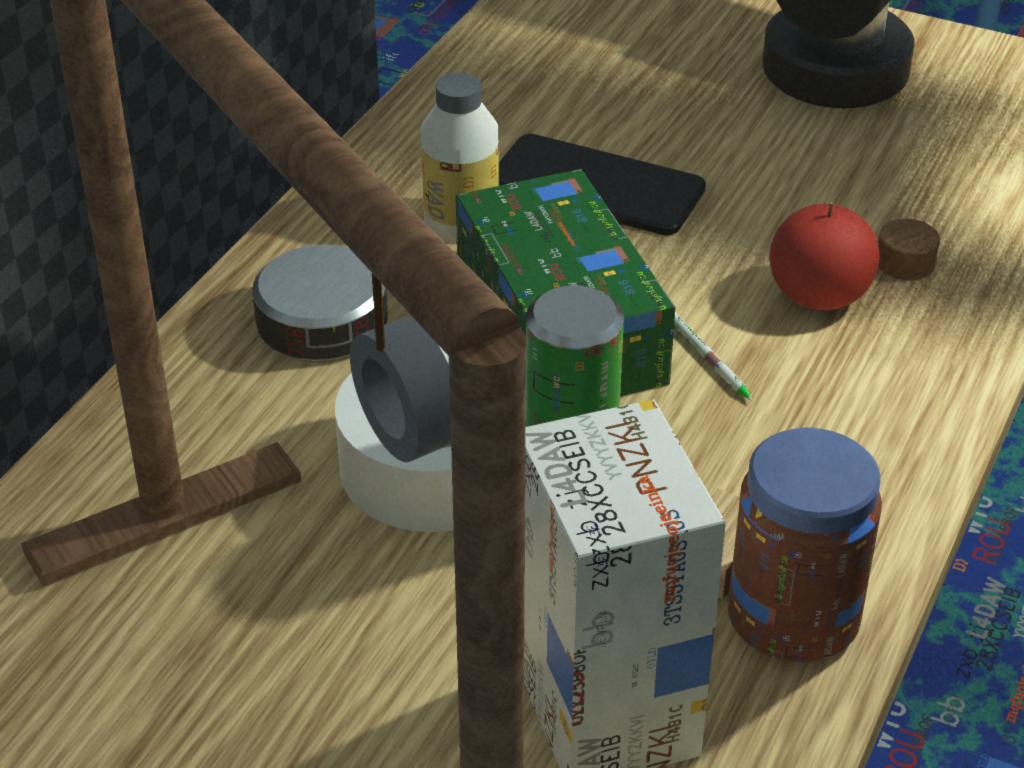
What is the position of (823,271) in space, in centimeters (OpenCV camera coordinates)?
(19.7, -7.1, 118.8)

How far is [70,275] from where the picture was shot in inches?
57.10

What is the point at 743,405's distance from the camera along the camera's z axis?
3.806 ft

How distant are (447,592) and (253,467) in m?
0.146

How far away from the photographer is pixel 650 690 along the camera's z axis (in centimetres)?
90.7

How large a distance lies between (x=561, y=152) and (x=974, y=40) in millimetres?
372

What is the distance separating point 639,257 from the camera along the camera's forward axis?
1169 mm

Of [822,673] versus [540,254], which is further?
[540,254]

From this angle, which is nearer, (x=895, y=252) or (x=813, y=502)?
(x=813, y=502)

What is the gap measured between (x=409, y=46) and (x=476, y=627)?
83.96 inches

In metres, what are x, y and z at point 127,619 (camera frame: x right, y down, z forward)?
(-0.210, 0.129, 1.027)

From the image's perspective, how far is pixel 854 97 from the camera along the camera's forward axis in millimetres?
1405

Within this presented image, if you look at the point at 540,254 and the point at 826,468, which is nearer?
the point at 826,468

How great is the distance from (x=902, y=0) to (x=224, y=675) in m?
2.095

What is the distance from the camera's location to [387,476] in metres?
1.056

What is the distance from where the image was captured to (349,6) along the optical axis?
1.738 meters

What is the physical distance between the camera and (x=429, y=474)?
3.436 ft
